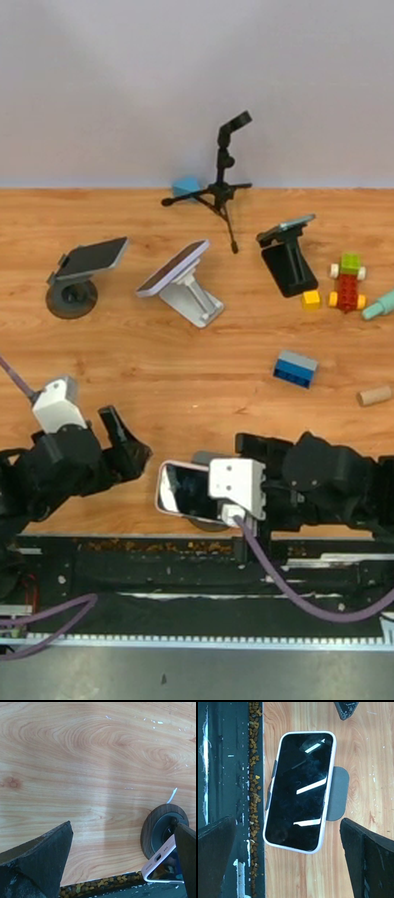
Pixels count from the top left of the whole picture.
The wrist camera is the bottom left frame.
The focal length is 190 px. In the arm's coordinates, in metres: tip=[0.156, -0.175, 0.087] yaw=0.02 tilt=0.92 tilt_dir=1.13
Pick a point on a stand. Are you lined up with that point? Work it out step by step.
Stand: at (162, 829)
Going straight down, the gripper lands at: (88, 813)
Error right in the image ~ 0.107 m
Error up in the image ~ -0.028 m
Image right, in the arm's axes = (cos(yaw), sin(yaw)) = (cos(0.02), sin(0.02)) = (1.000, 0.020)
Image up, in the arm's axes = (-sin(yaw), cos(yaw)) = (-0.020, 1.000)
Move = error right * image right + error up * image up = 0.107 * (1.000, 0.020) + (-0.028) * (-0.020, 1.000) = (0.108, -0.026) m
Goal = tip + move = (0.156, -0.175) + (0.108, -0.026) = (0.264, -0.201) m
Distance to move = sqrt(0.108**2 + (-0.026)**2) = 0.111 m
Lined up (within 0.02 m)? 0.111 >= 0.02, so no
